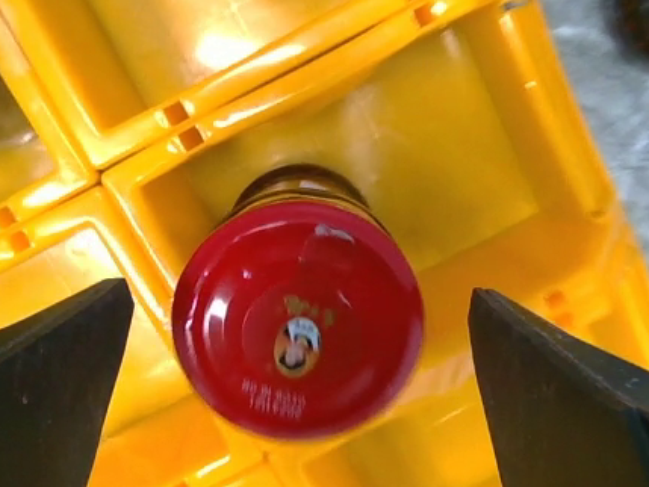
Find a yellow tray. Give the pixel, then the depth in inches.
(522, 135), 10.3 in
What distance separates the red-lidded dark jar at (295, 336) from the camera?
6.0 in
